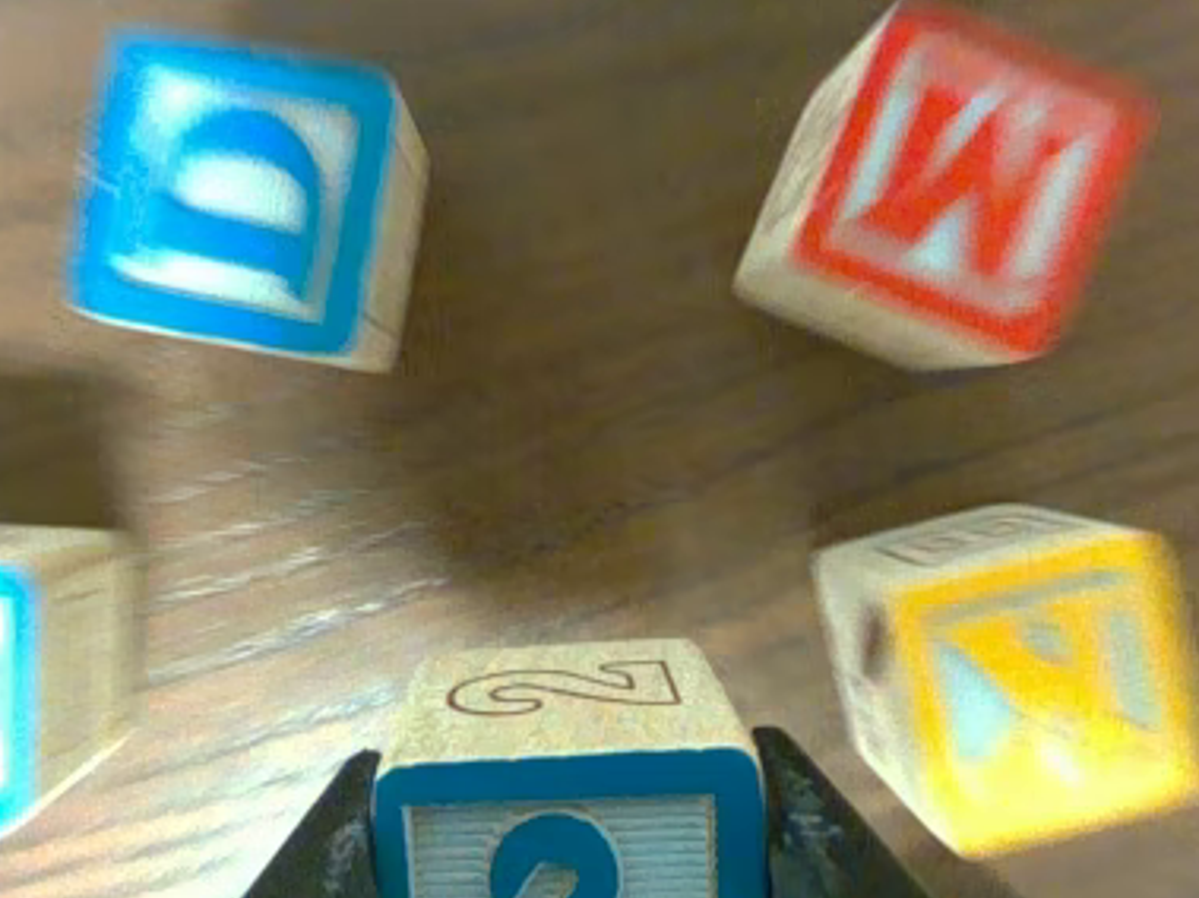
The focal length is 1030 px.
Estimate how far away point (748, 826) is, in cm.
7.7
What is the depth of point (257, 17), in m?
0.138
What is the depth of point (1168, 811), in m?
0.145
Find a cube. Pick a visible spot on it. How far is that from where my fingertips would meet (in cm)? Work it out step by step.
Where the fingertips would meet: at (541, 836), depth ≈ 9.5 cm
Cube: at (571, 782), depth ≈ 7.7 cm
Forward = object depth − fingertip depth = 7.7 − 9.5 = -1.8 cm
Right of the fingertips ≈ 0.2 cm
Down from the fingertips ≈ -1.1 cm
Distance = √(forward² + right² + down²) = √((-1.8)² + 0.2² + (-1.1)²) = 2.1 cm
